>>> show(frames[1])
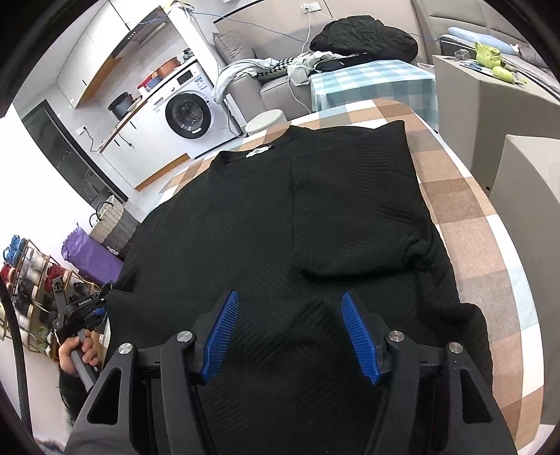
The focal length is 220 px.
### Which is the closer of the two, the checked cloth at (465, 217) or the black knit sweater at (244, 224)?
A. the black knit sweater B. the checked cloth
B

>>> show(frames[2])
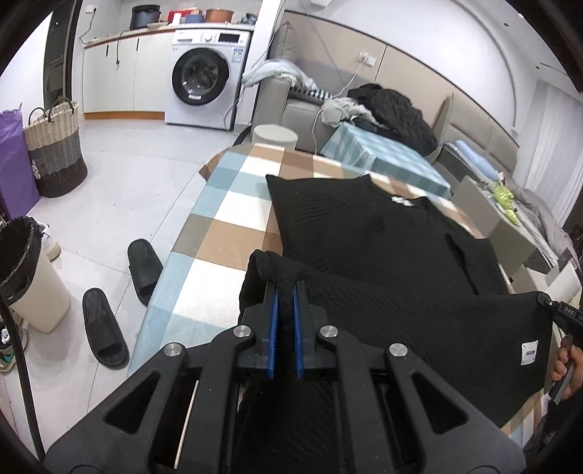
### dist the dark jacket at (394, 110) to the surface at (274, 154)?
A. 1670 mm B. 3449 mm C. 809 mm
A

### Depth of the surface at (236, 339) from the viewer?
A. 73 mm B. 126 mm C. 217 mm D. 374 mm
A

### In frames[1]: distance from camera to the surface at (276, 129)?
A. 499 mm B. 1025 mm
A

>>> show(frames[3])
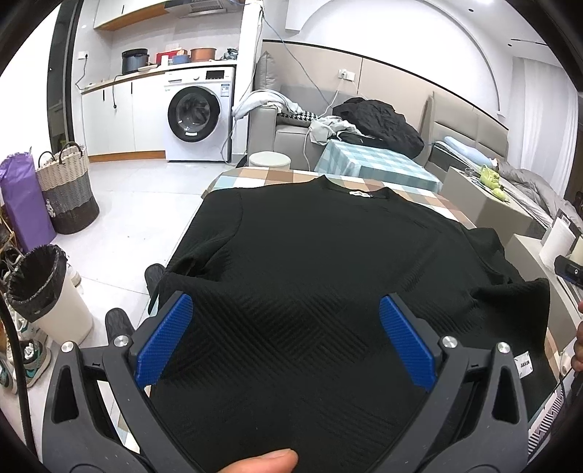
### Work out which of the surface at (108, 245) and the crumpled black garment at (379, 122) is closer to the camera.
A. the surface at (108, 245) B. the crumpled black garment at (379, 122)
A

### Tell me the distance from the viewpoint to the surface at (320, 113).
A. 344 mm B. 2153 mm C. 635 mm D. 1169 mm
B

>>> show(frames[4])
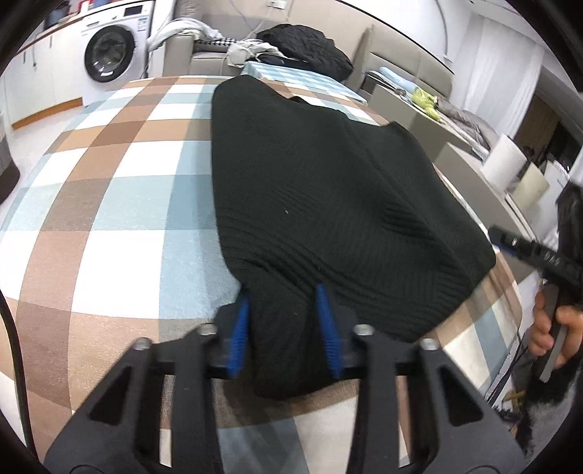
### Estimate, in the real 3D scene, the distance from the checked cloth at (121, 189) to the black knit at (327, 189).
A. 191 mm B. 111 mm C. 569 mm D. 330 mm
A

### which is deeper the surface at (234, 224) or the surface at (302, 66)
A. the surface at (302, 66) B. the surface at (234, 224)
A

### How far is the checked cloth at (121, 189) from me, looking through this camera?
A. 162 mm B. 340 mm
A

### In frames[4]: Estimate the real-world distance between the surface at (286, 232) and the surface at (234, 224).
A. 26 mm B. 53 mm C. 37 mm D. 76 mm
C

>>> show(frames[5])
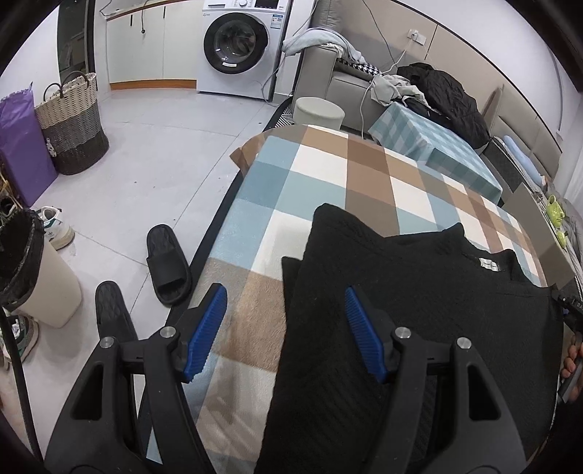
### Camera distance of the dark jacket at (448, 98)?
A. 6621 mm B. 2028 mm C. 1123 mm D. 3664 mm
C

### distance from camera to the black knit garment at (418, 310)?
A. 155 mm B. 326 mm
A

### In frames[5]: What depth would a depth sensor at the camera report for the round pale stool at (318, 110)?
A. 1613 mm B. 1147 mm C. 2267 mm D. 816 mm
B

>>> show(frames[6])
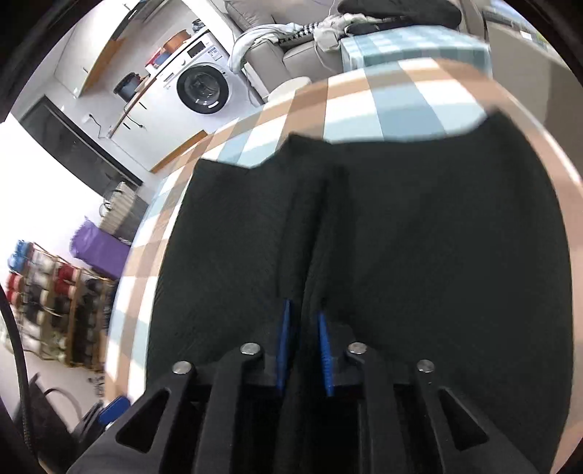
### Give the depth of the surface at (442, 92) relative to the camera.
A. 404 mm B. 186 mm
B

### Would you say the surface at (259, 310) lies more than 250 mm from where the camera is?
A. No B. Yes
A

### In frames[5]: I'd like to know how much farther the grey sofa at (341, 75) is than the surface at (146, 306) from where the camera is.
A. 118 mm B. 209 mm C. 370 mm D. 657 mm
D

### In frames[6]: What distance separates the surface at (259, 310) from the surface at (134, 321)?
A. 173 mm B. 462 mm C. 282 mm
C

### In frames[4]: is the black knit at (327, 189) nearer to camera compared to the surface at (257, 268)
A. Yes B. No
B

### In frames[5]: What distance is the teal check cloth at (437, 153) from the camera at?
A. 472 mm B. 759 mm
B

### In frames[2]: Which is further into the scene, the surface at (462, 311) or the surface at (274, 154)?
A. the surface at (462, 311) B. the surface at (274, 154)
B

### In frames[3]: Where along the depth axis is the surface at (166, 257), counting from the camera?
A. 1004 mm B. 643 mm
A

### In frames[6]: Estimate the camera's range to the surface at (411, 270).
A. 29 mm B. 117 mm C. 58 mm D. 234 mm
B

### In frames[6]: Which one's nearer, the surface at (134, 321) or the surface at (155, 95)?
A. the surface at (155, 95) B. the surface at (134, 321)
B

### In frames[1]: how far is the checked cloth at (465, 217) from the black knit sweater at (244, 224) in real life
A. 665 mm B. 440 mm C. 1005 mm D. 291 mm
D

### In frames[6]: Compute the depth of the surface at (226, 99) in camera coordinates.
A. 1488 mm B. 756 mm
A

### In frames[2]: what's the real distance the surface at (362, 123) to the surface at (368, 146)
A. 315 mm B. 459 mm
B

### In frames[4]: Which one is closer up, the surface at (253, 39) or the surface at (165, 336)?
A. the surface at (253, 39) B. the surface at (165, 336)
B

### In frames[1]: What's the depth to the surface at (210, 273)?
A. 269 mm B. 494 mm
A

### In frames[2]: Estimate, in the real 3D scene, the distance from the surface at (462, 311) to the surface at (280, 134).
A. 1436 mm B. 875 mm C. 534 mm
A

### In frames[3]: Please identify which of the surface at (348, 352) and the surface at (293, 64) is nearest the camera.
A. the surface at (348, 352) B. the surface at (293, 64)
A

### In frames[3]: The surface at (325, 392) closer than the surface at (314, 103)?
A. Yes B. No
A

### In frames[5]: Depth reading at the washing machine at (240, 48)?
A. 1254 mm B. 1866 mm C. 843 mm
A

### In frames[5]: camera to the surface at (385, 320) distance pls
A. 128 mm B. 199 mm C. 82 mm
C

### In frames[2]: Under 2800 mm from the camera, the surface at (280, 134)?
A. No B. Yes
B

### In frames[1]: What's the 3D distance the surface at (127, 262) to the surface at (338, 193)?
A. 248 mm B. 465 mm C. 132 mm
B

